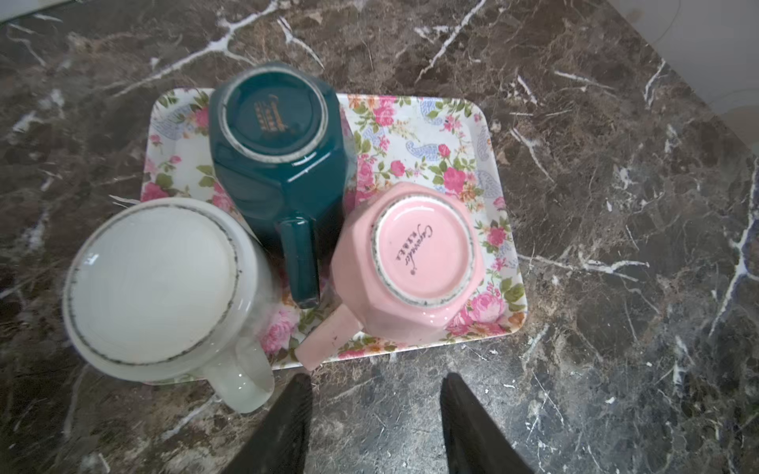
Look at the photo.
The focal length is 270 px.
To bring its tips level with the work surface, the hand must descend 0.12 meters.
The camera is 0.22 meters above the work surface.
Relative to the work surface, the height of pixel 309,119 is 0.12 meters.
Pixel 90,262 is 0.09 meters above the work surface.
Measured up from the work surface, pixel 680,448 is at 0.00 meters.
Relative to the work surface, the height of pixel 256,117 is 0.12 meters.
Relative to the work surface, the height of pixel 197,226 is 0.09 meters.
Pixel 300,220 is 0.09 meters above the work surface.
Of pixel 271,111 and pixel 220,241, pixel 271,111 is higher.
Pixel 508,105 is 0.00 meters above the work surface.
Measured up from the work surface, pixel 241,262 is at 0.08 meters.
